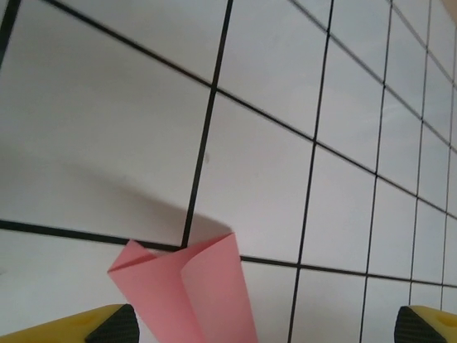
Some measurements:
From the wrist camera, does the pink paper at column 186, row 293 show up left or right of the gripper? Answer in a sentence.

Relative to the gripper, the pink paper at column 186, row 293 is on the left.

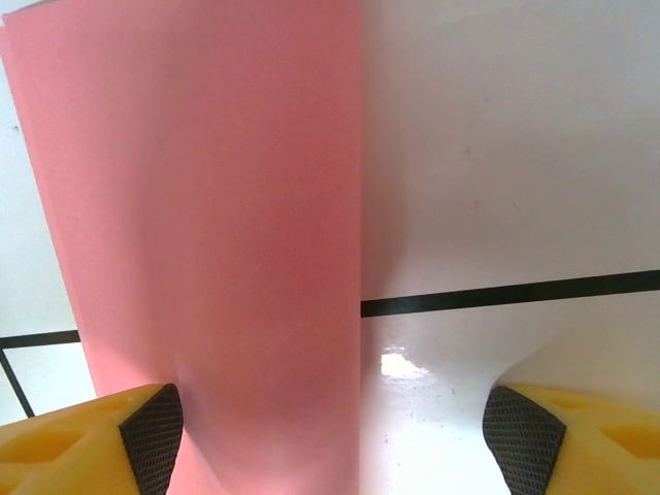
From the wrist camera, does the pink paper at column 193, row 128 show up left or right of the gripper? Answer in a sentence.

Relative to the gripper, the pink paper at column 193, row 128 is on the left.

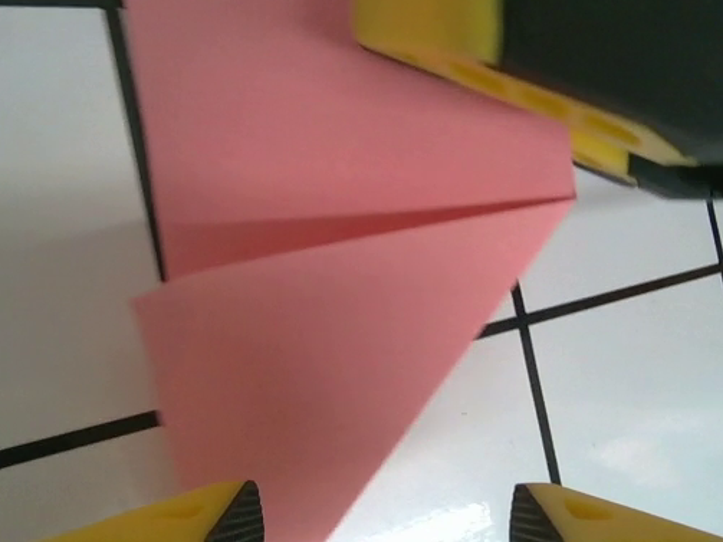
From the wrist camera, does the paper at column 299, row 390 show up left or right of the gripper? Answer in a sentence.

Relative to the gripper, the paper at column 299, row 390 is on the left.

